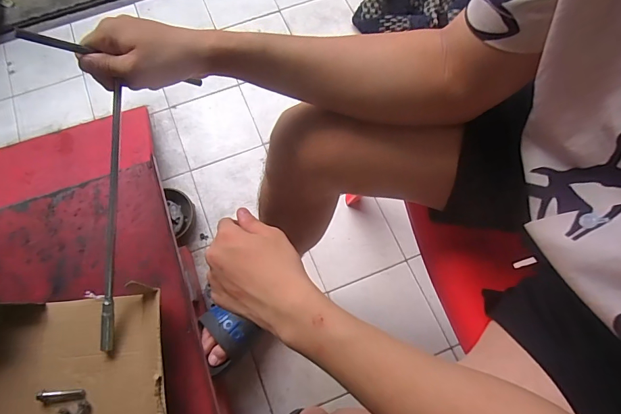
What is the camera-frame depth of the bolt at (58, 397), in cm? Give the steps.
Opposite edges: (35, 398), (86, 396)
Actual size parallel to the image plane ≈ 4.8 cm
Size in the image = √((86 - 35)² + (398 - 396)²) = 51 px
Focal length ≈ 380 px
Depth = focal length · actual size / size in the image = 380 · 4.8 / 51 = 35.8 cm
